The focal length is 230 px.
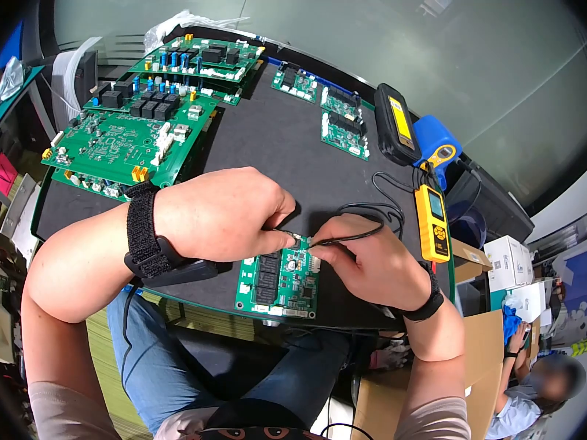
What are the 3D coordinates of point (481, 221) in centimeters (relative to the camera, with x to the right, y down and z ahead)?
(68.5, 0.2, 61.2)

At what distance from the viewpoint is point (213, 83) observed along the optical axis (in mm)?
295

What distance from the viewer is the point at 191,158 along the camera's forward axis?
0.247m

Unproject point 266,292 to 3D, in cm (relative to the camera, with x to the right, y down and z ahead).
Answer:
(-2.7, 7.0, 20.9)

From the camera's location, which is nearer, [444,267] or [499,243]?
[444,267]

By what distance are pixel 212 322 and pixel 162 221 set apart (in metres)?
0.969

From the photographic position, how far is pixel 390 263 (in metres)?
0.186

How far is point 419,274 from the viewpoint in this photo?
197mm

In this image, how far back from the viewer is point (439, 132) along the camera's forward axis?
0.374 meters

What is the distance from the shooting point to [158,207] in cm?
12.5

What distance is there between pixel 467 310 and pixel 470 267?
0.868 feet

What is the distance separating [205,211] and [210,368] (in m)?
0.587

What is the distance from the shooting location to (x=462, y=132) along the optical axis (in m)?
0.957

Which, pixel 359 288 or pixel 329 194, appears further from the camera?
pixel 329 194

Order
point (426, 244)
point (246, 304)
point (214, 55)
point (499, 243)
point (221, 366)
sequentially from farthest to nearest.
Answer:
point (499, 243) > point (221, 366) > point (426, 244) > point (214, 55) > point (246, 304)

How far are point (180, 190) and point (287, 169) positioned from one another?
0.179m

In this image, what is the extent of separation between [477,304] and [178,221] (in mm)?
1299

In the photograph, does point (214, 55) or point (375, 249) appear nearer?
point (375, 249)

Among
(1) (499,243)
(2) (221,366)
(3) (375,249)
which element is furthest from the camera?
(1) (499,243)

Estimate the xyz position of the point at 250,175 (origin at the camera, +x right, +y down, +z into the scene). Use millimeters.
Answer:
(-34, -35, 174)

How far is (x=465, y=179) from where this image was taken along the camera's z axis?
0.744 meters

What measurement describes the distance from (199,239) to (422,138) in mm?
477

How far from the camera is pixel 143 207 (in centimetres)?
12.0
